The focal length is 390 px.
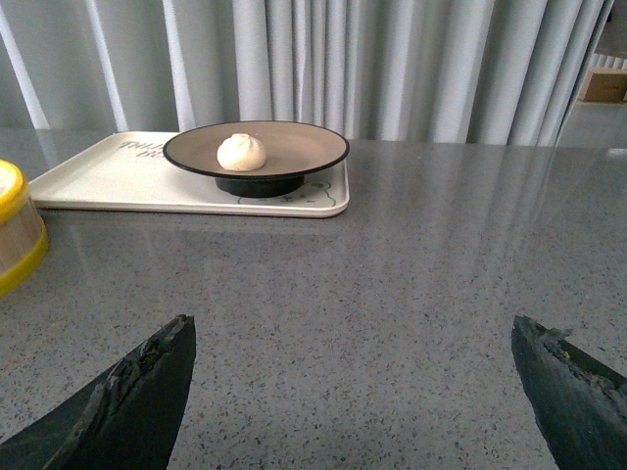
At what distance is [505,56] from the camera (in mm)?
637

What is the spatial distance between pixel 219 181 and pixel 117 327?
0.25 metres

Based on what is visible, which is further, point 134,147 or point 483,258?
point 134,147

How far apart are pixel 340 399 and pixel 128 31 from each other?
0.68m

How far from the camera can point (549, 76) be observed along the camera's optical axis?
630mm

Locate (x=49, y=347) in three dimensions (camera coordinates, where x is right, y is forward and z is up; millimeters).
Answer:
(-179, 262, -73)

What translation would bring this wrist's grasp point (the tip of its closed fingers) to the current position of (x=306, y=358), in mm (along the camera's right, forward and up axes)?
(-13, 156, -56)

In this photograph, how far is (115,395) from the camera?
2.71 inches

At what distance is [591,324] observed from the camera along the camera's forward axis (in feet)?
0.96

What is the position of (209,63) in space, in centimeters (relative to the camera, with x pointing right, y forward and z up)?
(-17.9, 66.1, 30.2)

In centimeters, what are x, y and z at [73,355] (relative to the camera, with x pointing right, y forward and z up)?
(-15.9, 25.5, -7.7)

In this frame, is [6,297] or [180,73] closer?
[6,297]

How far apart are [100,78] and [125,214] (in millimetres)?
419

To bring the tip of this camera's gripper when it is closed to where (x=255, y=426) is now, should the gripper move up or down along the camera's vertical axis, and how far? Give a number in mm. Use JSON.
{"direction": "down", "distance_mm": 80}

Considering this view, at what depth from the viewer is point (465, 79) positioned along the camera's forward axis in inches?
25.55

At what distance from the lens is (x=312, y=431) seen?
21.2cm

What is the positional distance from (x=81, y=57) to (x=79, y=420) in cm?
82.0

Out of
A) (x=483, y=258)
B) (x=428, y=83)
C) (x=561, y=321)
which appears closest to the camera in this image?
(x=561, y=321)

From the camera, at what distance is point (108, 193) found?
1.564ft

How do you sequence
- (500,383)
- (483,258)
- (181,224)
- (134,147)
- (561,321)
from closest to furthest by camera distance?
(500,383) < (561,321) < (483,258) < (181,224) < (134,147)

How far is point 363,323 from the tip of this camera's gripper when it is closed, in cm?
19.3

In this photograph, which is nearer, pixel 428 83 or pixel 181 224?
pixel 181 224

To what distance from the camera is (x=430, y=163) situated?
613 mm

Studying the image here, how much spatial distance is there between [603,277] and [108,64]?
743 millimetres

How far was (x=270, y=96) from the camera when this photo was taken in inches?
26.67

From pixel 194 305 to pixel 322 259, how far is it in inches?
4.78

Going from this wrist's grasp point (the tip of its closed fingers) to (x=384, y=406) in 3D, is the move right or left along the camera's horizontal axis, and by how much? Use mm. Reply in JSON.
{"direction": "right", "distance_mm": 33}
